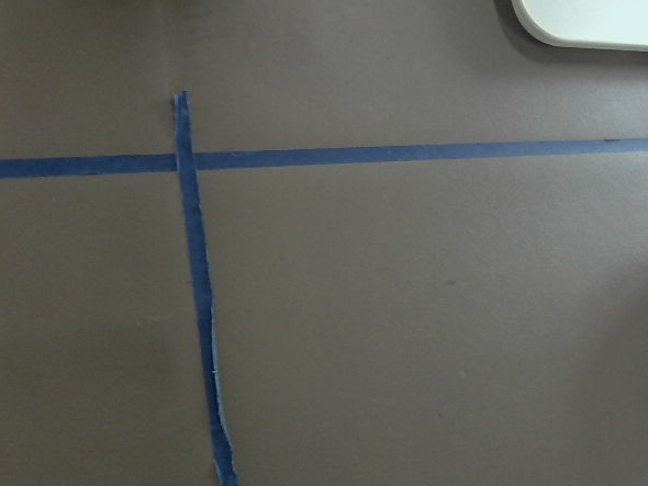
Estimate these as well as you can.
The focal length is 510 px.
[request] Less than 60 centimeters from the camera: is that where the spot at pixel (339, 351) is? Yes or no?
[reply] Yes.
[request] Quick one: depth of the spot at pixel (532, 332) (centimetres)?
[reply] 31 centimeters.
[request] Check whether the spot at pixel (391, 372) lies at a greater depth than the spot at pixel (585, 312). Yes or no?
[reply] No.
